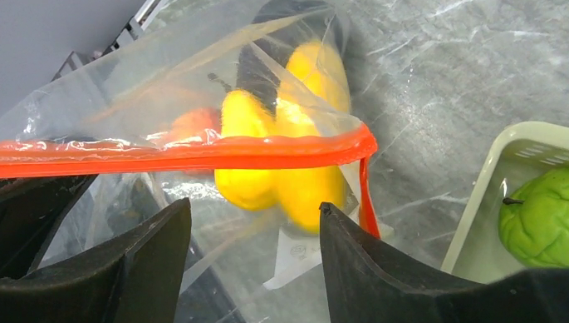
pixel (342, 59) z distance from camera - 32.1 cm
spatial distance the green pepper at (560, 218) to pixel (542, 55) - 12.6 cm
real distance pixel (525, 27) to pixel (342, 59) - 13.5 cm
